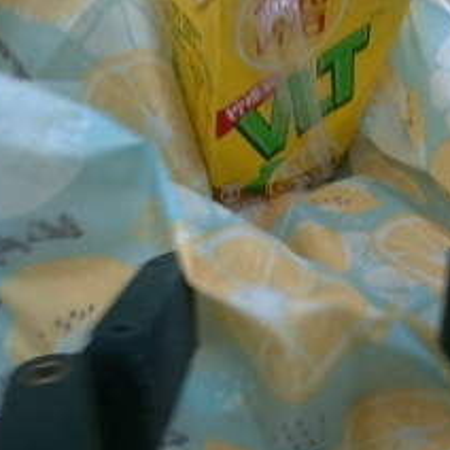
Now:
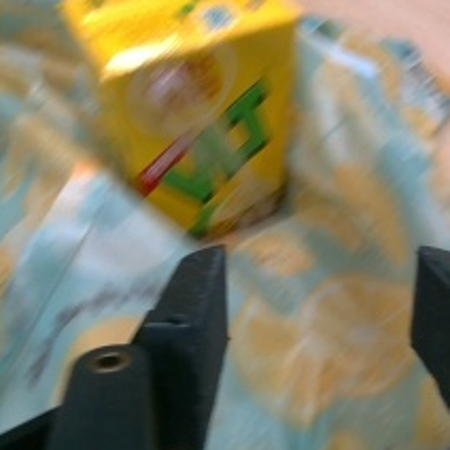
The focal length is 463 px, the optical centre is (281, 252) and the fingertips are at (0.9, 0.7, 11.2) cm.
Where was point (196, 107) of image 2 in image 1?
[299, 42]
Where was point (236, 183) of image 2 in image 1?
[305, 141]
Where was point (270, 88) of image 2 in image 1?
[369, 38]
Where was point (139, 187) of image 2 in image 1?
[214, 126]
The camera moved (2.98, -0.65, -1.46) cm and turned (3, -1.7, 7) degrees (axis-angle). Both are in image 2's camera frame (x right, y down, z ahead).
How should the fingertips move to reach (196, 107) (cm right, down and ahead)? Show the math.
Match in image 1: (299, 42)
Lens distortion: small
Corrected for the turn = (299, 42) rotated by (-3, 1.7, -7) degrees = (288, 69)
Disparity in x = 288 − 196 = 92 px
Pixels from centre = 288 − 281 = 7 px
Depth = (focal length × move right − pixels from centre × move ahead) ÷ disparity = (463 × 2.98 − 7 × (-1.46)) ÷ 92 = (1379.74 − (-10.22)) ÷ 92 = 1389.96 ÷ 92 = 15.1 cm
Right of the camera = (x − centre x) × depth ÷ focal length = (196 − 281) × 15.1 ÷ 463 = -2.8 cm
Down from the camera = (y − centre y) × depth ÷ focal length = (107 − 252) × 15.1 ÷ 463 = -4.7 cm
From the fingertips = (right, down, depth) − fingertips = (-2.8, -4.7, 15.1) − (0.9, 0.7, 11.2) = (-3.7, -5.4, 3.9) cm
Would the fingertips close on that exact spot? no
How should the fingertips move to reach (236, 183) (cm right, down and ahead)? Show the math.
Match in image 1: (305, 141)
Lens distortion: small
Corrected for the turn = (305, 141) rotated by (-3, 1.7, -7) degrees = (306, 163)
Disparity in x = 306 − 236 = 70 px
Pixels from centre = 306 − 281 = 25 px
Depth = (focal length × move right − pixels from centre × move ahead) ÷ disparity = (463 × 2.98 − 25 × (-1.46)) ÷ 70 = (1379.74 − (-36.5)) ÷ 70 = 1416.24 ÷ 70 = 20.2 cm
Right of the camera = (x − centre x) × depth ÷ focal length = (236 − 281) × 20.2 ÷ 463 = -2.0 cm
Down from the camera = (y − centre y) × depth ÷ focal length = (183 − 252) × 20.2 ÷ 463 = -3.0 cm
From the fingertips = (right, down, depth) − fingertips = (-2.0, -3.0, 20.2) − (0.9, 0.7, 11.2) = (-2.9, -3.7, 9.0) cm
Would the fingertips close on that exact spot? no
